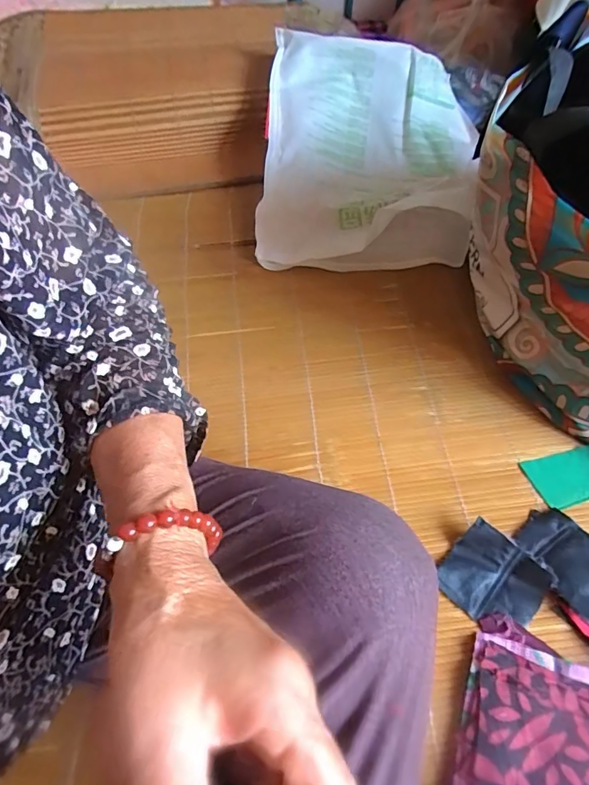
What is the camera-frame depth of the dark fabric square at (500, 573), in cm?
37.7
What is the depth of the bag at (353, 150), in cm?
61.5
